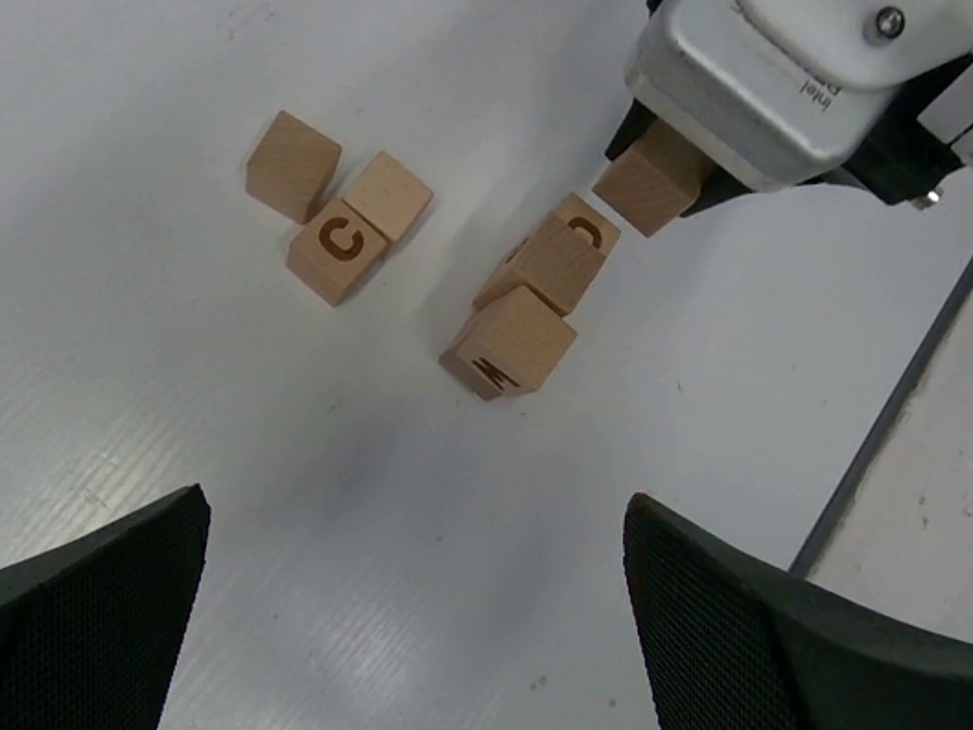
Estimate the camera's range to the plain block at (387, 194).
310 millimetres

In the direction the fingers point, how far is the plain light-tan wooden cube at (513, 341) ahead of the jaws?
114 millimetres

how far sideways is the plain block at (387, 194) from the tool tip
left: 19 millimetres

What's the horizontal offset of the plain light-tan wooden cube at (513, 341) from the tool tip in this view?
right: 32 millimetres

